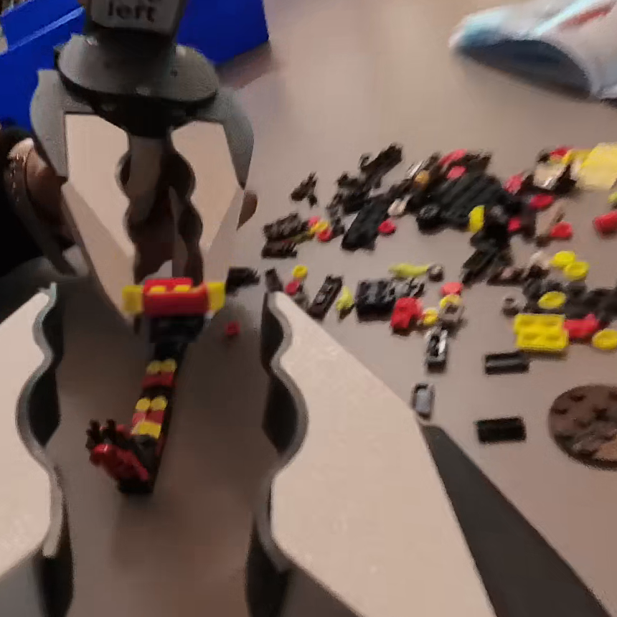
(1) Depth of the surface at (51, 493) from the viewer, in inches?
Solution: 2.8 inches
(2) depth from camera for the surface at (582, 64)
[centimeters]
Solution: 37.6 centimeters
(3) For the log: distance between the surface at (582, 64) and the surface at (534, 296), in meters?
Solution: 0.168 meters
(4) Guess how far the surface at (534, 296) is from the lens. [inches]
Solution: 11.0 inches
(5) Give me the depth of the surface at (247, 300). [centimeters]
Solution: 32.6 centimeters
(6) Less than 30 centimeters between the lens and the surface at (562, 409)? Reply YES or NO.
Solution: YES
